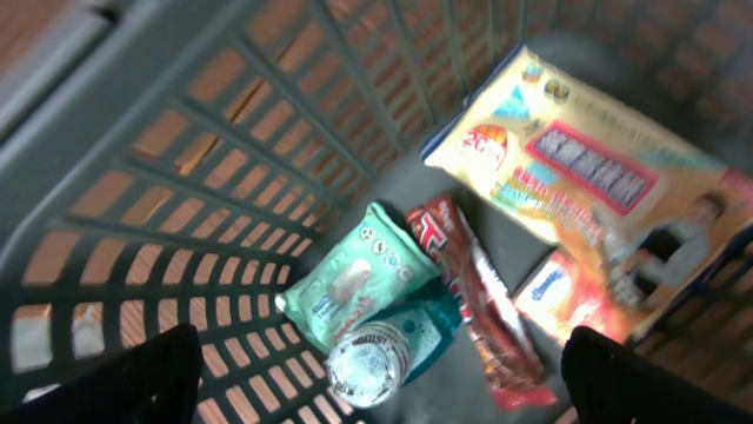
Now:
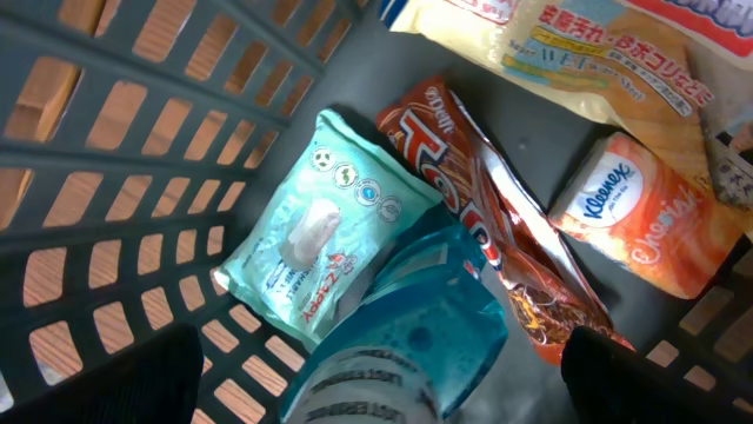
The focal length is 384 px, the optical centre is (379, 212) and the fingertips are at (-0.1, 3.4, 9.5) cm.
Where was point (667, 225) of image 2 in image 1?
[584, 314]
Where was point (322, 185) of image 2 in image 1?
[364, 250]
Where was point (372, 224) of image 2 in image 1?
[391, 281]
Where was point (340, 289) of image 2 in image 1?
[362, 322]
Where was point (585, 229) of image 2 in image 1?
[531, 308]
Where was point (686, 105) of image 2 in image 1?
[594, 238]
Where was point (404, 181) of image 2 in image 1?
[417, 257]
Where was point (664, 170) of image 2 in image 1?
[584, 277]
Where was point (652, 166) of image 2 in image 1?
[577, 274]
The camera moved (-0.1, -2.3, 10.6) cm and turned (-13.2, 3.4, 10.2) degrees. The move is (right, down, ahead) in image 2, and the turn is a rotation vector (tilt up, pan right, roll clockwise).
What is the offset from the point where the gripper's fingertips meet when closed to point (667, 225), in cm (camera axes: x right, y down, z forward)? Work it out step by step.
In image 1: (584, 314)
Lens distortion: small
With the camera's turn undone = (584, 314) rotated by (13.2, -3.4, -10.2) degrees = (558, 188)
Disparity in x = 558 - 667 = -109 px
Pixels from centre = 558 - 379 = 179 px
Depth = (focal length · move right - pixels from centre · move ahead) / disparity = (384 · (-0.1) - 179 · 10.6) / (-109) = (-38.4 - 1897.4) / (-109) = -1935.8 / (-109) = 17.8 cm
Right of the camera ≈ 13.6 cm
Down from the camera ≈ 0.6 cm
From the fingertips = (right, down, depth) - fingertips = (13.6, 0.6, 17.8) - (-0.1, 3.4, 9.5) = (13.7, -2.8, 8.3) cm
If I closed now, would that point be between the fingertips? no
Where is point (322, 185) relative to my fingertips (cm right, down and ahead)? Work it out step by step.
In image 1: (364, 250)
Lens distortion: small
With the camera's turn undone = (364, 250) rotated by (13.2, -3.4, -10.2) degrees = (340, 166)
Disparity in y = 166 - 185 = -19 px
Pixels from centre = 166 - 212 = -46 px
Depth = (focal length · move down - pixels from centre · move ahead) / disparity = (384 · (-2.3) - (-46) · 10.6) / (-19) = (-883.2 - (-487.6)) / (-19) = -395.6 / (-19) = 20.8 cm
Right of the camera = (x - centre x) · depth / focal length = (322 - 379) · 20.8 / 384 = -3.1 cm
Down from the camera = (y - centre y) · depth / focal length = (185 - 212) · 20.8 / 384 = -1.5 cm
From the fingertips = (right, down, depth) - fingertips = (-3.1, -1.5, 20.8) - (-0.1, 3.4, 9.5) = (-3.0, -4.9, 11.3) cm
If I closed now, would that point be between the fingertips? no
